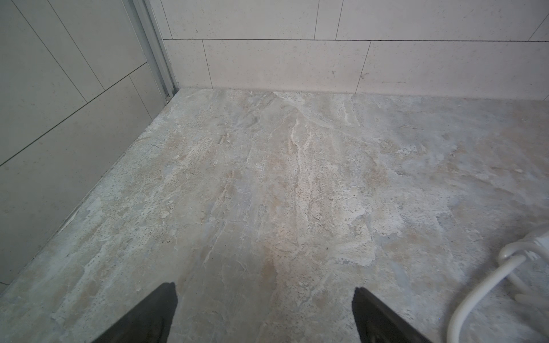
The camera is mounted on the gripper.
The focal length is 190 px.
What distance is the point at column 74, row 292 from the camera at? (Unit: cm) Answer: 16.4 cm.
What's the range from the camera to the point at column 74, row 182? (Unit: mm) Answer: 275 mm.
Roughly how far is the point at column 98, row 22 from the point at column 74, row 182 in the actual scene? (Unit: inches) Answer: 8.9 in.
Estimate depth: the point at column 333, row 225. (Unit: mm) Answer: 193 mm.
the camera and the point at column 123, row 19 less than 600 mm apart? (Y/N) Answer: Y.
